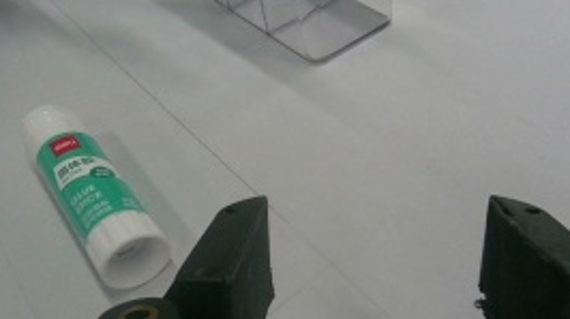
**Distance of the glue stick from the lens? Round it.**
About 16 cm from the camera.

**open gripper how much for the glue stick? Round it.**
2 cm wide.

